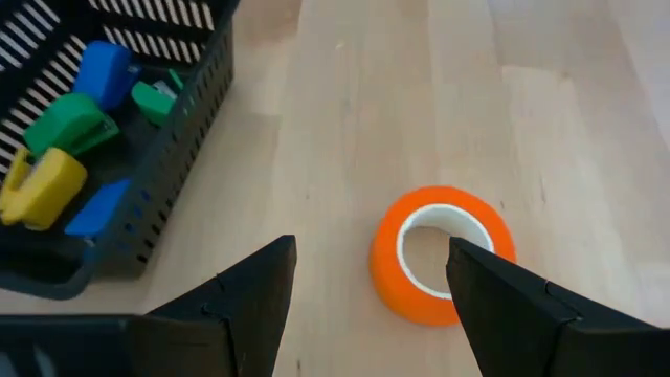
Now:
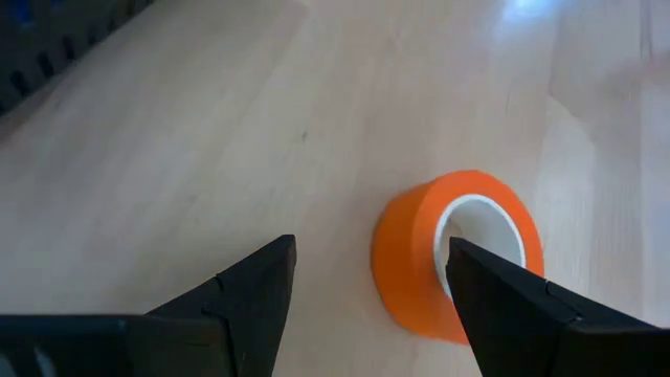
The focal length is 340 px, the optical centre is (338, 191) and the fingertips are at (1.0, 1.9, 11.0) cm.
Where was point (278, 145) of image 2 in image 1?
[293, 210]
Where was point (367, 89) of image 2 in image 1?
[341, 146]
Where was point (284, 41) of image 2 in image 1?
[274, 141]
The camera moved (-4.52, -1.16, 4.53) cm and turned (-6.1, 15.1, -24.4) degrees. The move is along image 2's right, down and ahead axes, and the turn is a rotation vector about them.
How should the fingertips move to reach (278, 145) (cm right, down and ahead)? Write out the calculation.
In image 1: (293, 210)
Lens distortion: small
Without the rotation = (293, 210) rotated by (6.1, -15.1, 24.4) degrees = (202, 133)
Disparity in x = 202 - 278 = -76 px
Pixels from centre = 202 - 338 = -136 px
Depth = (focal length · move right - pixels from centre · move ahead) / disparity = (340 · (-4.52) - (-136) · 4.53) / (-76) = (-1536.8 - (-616.08)) / (-76) = -920.72 / (-76) = 12.1 cm
Right of the camera = (x - centre x) · depth / focal length = (278 - 338) · 12.1 / 340 = -2.1 cm
Down from the camera = (y - centre y) · depth / focal length = (145 - 191) · 12.1 / 340 = -1.6 cm
Offset = (right, down, depth) - fingertips = (-2.1, -1.6, 12.1) - (1.0, 1.9, 11.0) = (-3.1, -3.5, 1.1) cm
Would the fingertips close on that exact spot? no
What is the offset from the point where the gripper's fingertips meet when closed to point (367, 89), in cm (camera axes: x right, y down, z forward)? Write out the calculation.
In image 1: (341, 146)
Lens distortion: small
Without the rotation = (341, 146) rotated by (6.1, -15.1, 24.4) degrees = (279, 94)
Disparity in x = 279 - 367 = -88 px
Pixels from centre = 279 - 338 = -59 px
Depth = (focal length · move right - pixels from centre · move ahead) / disparity = (340 · (-4.52) - (-59) · 4.53) / (-88) = (-1536.8 - (-267.27)) / (-88) = -1269.53 / (-88) = 14.4 cm
Right of the camera = (x - centre x) · depth / focal length = (367 - 338) · 14.4 / 340 = 1.2 cm
Down from the camera = (y - centre y) · depth / focal length = (89 - 191) · 14.4 / 340 = -4.3 cm
Offset = (right, down, depth) - fingertips = (1.2, -4.3, 14.4) - (1.0, 1.9, 11.0) = (0.2, -6.2, 3.4) cm
Would the fingertips close on that exact spot? no
